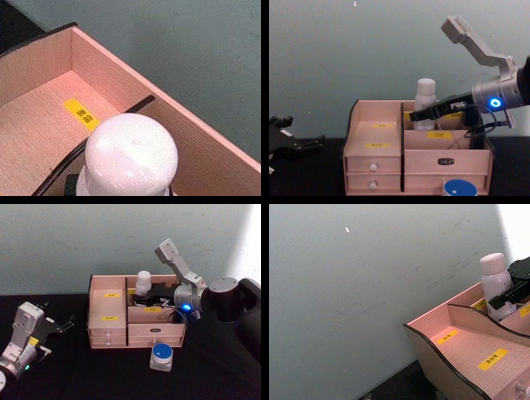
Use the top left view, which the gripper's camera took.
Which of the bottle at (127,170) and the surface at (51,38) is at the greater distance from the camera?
The surface at (51,38)
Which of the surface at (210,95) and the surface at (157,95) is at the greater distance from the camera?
The surface at (210,95)
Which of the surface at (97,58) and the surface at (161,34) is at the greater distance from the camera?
The surface at (161,34)
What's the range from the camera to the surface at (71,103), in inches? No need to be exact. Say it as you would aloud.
Eleven inches
